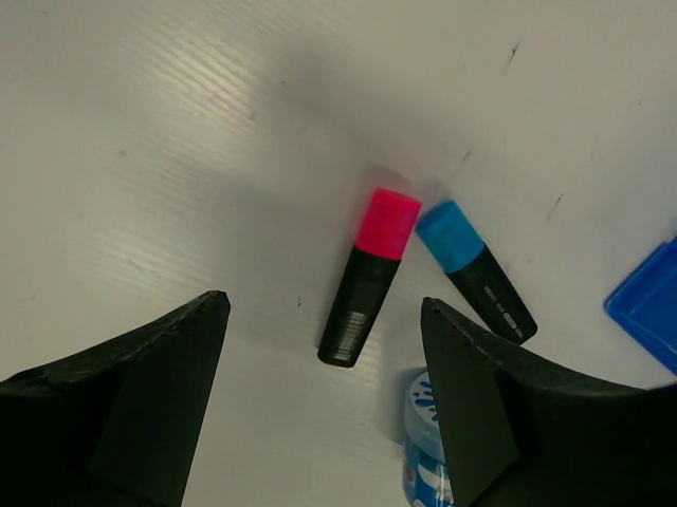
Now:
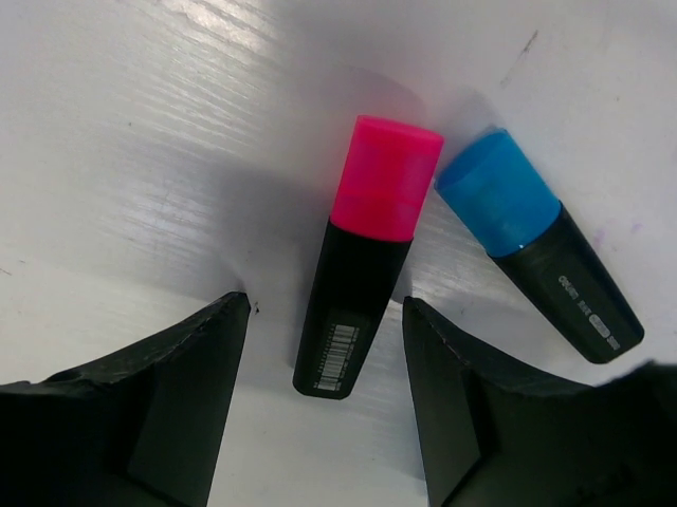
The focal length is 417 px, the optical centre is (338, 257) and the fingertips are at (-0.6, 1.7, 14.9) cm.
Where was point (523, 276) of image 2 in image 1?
[463, 285]
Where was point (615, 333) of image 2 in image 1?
[520, 326]
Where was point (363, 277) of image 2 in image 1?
[371, 280]
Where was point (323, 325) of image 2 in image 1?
[344, 312]
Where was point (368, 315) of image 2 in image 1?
[372, 306]
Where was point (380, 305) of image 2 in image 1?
[380, 300]
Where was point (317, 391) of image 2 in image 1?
[335, 360]
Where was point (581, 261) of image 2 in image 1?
[497, 278]
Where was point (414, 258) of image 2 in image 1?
[399, 272]
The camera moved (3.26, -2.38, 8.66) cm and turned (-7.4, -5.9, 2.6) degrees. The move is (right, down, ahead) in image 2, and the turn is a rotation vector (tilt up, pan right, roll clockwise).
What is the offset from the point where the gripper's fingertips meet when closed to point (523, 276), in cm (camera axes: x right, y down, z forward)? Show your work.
In image 1: (463, 285)
Lens distortion: small
With the camera's turn undone = (463, 285) rotated by (7.4, 5.9, -2.6) degrees = (512, 224)
Shift in y = 224 - 276 = -52 px
Pixels from centre = 224 - 257 = -33 px
Depth = (focal length * move down - pixels from centre * move ahead) / shift = (417 * (-2.38) - (-33) * 8.66) / (-52) = (-992.46 - (-285.78)) / (-52) = -706.68 / (-52) = 13.6 cm
Right of the camera = (x - centre x) * depth / focal length = (523 - 338) * 13.6 / 417 = 6.0 cm
Down from the camera = (y - centre y) * depth / focal length = (276 - 257) * 13.6 / 417 = 0.6 cm
From the fingertips = (right, down, depth) - fingertips = (6.0, 0.6, 13.6) - (-0.6, 1.7, 14.9) = (6.6, -1.1, -1.3) cm
Between the fingers? no
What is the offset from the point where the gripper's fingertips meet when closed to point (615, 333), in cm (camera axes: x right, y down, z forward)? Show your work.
In image 1: (520, 326)
Lens distortion: small
With the camera's turn undone = (520, 326) rotated by (7.4, 5.9, -2.6) degrees = (573, 264)
Shift in y = 264 - 333 = -69 px
Pixels from centre = 264 - 257 = 7 px
Depth = (focal length * move down - pixels from centre * move ahead) / shift = (417 * (-2.38) - 7 * 8.66) / (-69) = (-992.46 - 60.62) / (-69) = -1053.08 / (-69) = 15.3 cm
Right of the camera = (x - centre x) * depth / focal length = (615 - 338) * 15.3 / 417 = 10.2 cm
Down from the camera = (y - centre y) * depth / focal length = (333 - 257) * 15.3 / 417 = 2.8 cm
From the fingertips = (right, down, depth) - fingertips = (10.2, 2.8, 15.3) - (-0.6, 1.7, 14.9) = (10.8, 1.1, 0.4) cm
Between the fingers? no
